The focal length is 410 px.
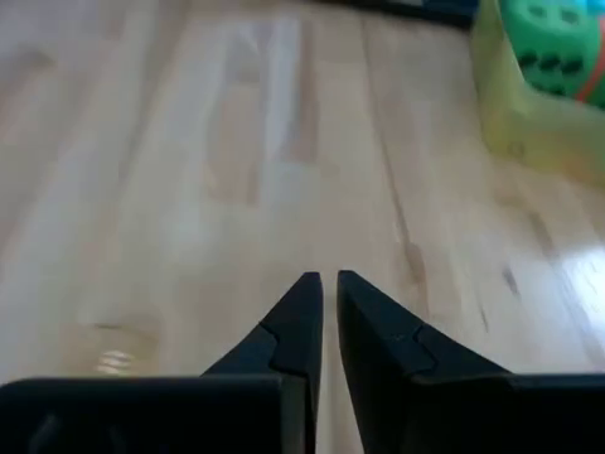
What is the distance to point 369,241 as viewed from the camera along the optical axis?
0.901 feet

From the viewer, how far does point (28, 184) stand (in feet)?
0.825

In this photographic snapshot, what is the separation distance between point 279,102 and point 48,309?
0.768 ft

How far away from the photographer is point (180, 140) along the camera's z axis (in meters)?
0.301

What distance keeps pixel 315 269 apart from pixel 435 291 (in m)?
0.077

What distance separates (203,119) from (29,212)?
13.9 cm

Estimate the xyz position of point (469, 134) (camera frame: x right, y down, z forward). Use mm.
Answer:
(152, -84, 375)

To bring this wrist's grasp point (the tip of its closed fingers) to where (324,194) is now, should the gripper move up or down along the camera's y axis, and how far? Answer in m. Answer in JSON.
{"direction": "up", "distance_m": 0.041}

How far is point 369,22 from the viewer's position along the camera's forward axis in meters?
0.483

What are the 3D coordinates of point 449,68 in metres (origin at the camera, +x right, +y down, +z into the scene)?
(0.159, -0.171, 0.446)

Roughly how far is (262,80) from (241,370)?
1.133 feet

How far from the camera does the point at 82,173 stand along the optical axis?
265 millimetres

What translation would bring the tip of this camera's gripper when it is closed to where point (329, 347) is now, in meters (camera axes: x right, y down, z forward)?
(0.006, 0.047, 0.114)

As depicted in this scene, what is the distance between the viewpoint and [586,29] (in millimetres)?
350

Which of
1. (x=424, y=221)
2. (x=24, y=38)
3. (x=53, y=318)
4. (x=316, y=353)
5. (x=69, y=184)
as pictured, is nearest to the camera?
(x=316, y=353)

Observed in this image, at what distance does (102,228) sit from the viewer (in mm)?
242

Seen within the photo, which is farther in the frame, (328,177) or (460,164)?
(460,164)

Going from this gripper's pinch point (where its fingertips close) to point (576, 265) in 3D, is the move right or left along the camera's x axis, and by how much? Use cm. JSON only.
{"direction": "right", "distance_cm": 18.8}

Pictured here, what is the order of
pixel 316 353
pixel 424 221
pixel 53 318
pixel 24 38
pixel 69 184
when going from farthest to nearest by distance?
pixel 24 38
pixel 424 221
pixel 69 184
pixel 53 318
pixel 316 353

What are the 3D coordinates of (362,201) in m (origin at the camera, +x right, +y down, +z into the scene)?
(0.043, -0.019, 0.297)

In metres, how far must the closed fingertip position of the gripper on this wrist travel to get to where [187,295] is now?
0.139

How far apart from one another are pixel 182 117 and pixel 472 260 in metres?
0.237

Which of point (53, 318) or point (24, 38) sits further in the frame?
point (24, 38)

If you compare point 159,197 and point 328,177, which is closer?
point 159,197

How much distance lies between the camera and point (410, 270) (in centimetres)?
26.7

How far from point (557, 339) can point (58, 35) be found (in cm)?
45.1

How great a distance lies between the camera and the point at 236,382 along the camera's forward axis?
3.6 cm
